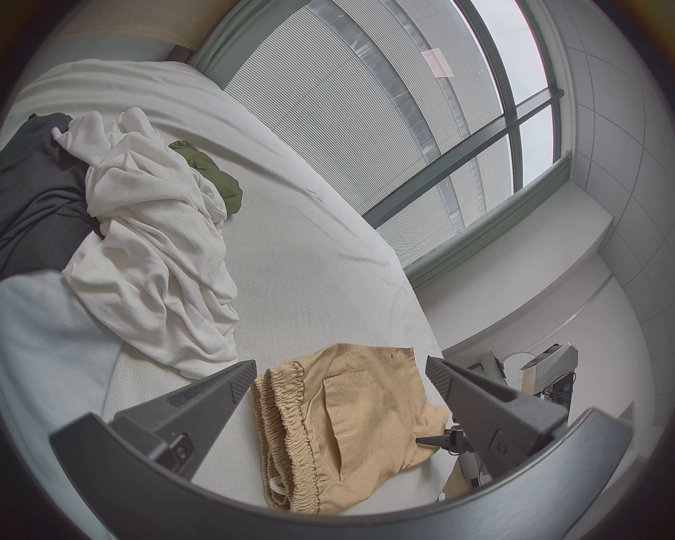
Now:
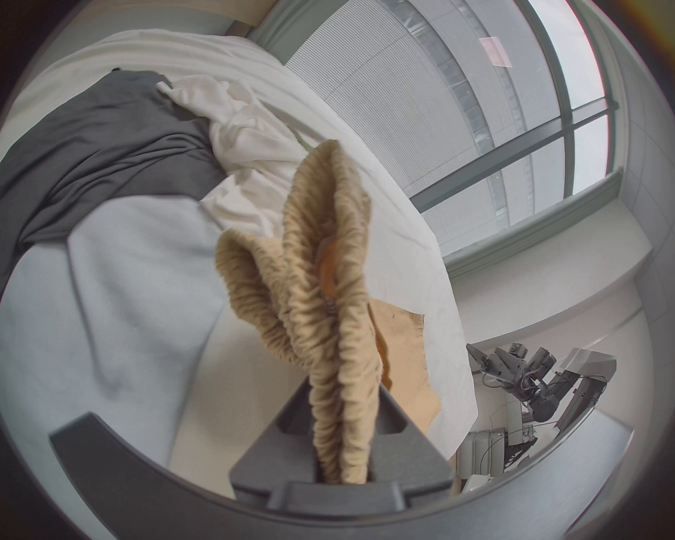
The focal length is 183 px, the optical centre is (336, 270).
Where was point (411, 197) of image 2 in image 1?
[364, 214]
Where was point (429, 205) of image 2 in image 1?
[382, 220]
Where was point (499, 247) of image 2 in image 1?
[457, 250]
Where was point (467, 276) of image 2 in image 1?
[429, 284]
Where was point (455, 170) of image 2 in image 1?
[404, 182]
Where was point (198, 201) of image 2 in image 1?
[61, 273]
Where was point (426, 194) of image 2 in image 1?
[378, 210]
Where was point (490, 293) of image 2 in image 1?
[457, 295]
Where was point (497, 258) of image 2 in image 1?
[458, 261]
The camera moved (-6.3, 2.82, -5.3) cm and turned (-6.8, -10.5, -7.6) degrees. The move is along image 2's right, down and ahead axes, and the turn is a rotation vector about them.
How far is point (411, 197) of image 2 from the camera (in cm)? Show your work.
Match in image 1: (364, 214)
Lens distortion: too large to triangulate
Depth by eye ≈ 140.2 cm
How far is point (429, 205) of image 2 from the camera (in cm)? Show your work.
Match in image 1: (382, 220)
Lens distortion: too large to triangulate
Depth by eye ≈ 132.3 cm
